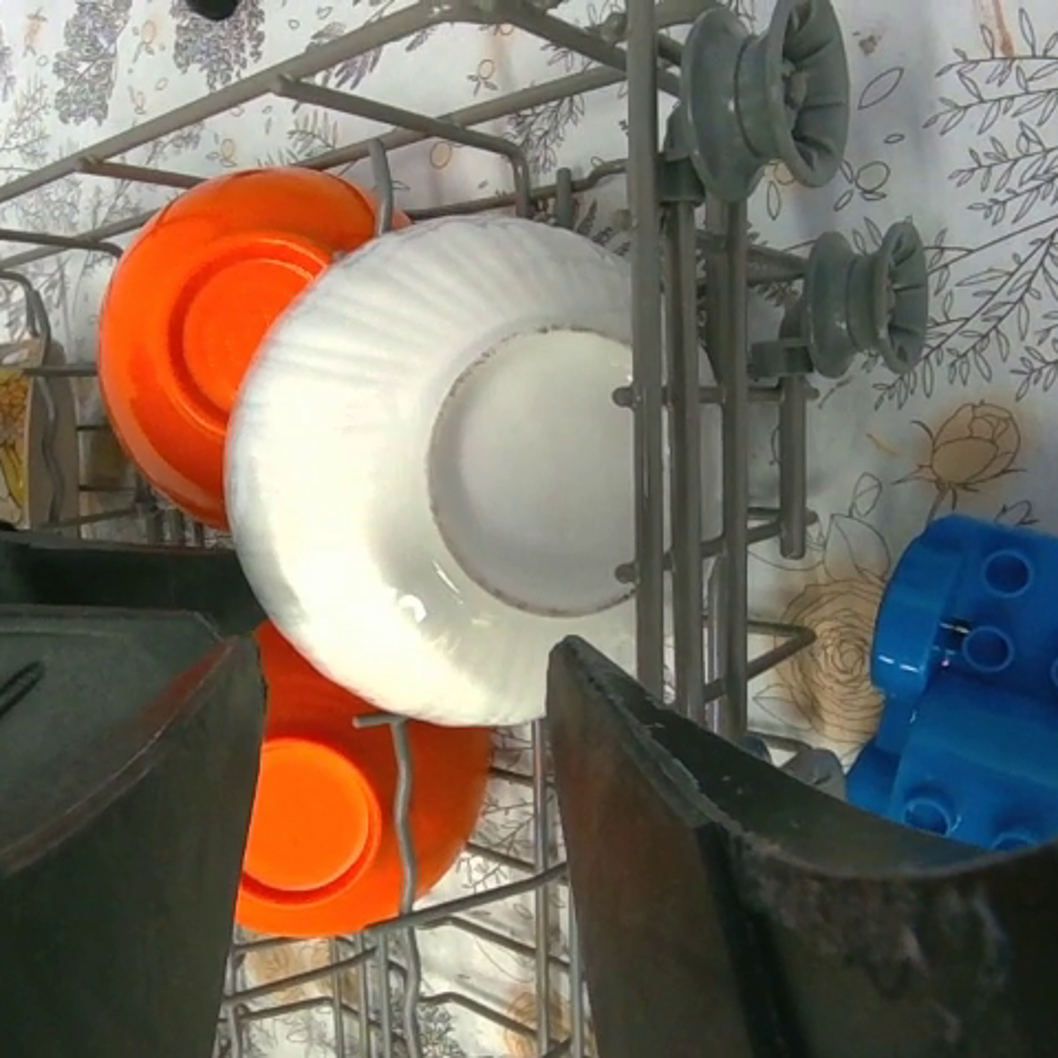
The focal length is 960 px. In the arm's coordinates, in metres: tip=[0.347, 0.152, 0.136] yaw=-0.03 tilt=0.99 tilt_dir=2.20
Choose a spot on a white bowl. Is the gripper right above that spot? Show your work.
White bowl: pixel (428, 457)
Where the gripper would land: (568, 608)
Offset right in the image ~ -0.020 m
Offset up in the image ~ 0.029 m
Image right, in the arm's axes = (cos(yaw), sin(yaw)) = (cos(-0.03), sin(-0.03)) = (1.000, -0.030)
Image up, in the arm's axes = (-sin(yaw), cos(yaw)) = (0.030, 1.000)
Move = offset right * image right + offset up * image up = -0.020 * (1.000, -0.030) + 0.029 * (0.030, 1.000) = (-0.019, 0.030) m
New position = tip + move = (0.347, 0.152) + (-0.019, 0.030) = (0.328, 0.182) m
Distance to move = sqrt((-0.019)**2 + 0.030**2) = 0.036 m
Lined up (within 0.02 m)? 0.036 >= 0.02, so no
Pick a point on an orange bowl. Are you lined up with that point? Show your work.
Orange bowl: pixel (245, 236)
Where the gripper would land: (568, 608)
Offset right in the image ~ -0.095 m
Offset up in the image ~ 0.079 m
Image right, in the arm's axes = (cos(yaw), sin(yaw)) = (cos(-0.03), sin(-0.03)) = (1.000, -0.030)
Image up, in the arm's axes = (-sin(yaw), cos(yaw)) = (0.030, 1.000)
Move = offset right * image right + offset up * image up = -0.095 * (1.000, -0.030) + 0.079 * (0.030, 1.000) = (-0.093, 0.082) m
New position = tip + move = (0.347, 0.152) + (-0.093, 0.082) = (0.254, 0.234) m
Distance to move = sqrt((-0.093)**2 + 0.082**2) = 0.124 m
Lined up (within 0.02 m)? 0.124 >= 0.02, so no
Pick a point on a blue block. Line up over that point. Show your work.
Blue block: pixel (1050, 640)
Where the gripper would land: (568, 608)
Offset right in the image ~ 0.068 m
Offset up in the image ~ -0.007 m
Image right, in the arm's axes = (cos(yaw), sin(yaw)) = (cos(-0.03), sin(-0.03)) = (1.000, -0.030)
Image up, in the arm's axes = (-sin(yaw), cos(yaw)) = (0.030, 1.000)
Move = offset right * image right + offset up * image up = 0.068 * (1.000, -0.030) + (-0.007) * (0.030, 1.000) = (0.068, -0.009) m
New position = tip + move = (0.347, 0.152) + (0.068, -0.009) = (0.415, 0.143) m
Distance to move = sqrt(0.068**2 + (-0.009)**2) = 0.069 m
Lined up already (within 0.02 m)? 0.069 >= 0.02, so no
